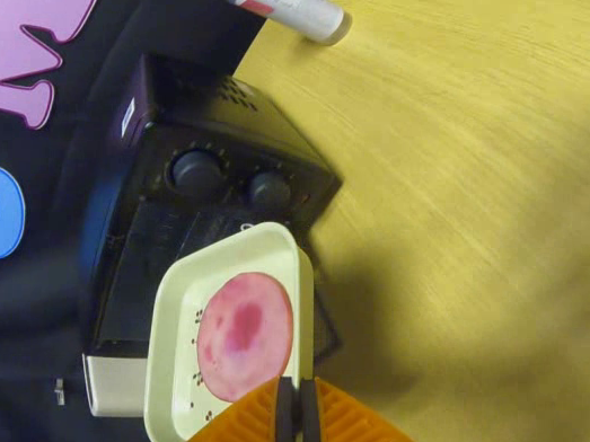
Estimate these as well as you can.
**Question:** Which has more distance from the camera: the pale wooden table at x=554, y=211 or the white bottle at x=283, y=2?
**Answer:** the white bottle

**Question:** How far off is the black toaster oven at x=203, y=186 from whoever took this picture? No need to be exact.
**Answer:** approx. 26cm

**Question:** Out of the spot at pixel x=316, y=397 and the spot at pixel x=366, y=354, which is closer in?
**Answer:** the spot at pixel x=316, y=397

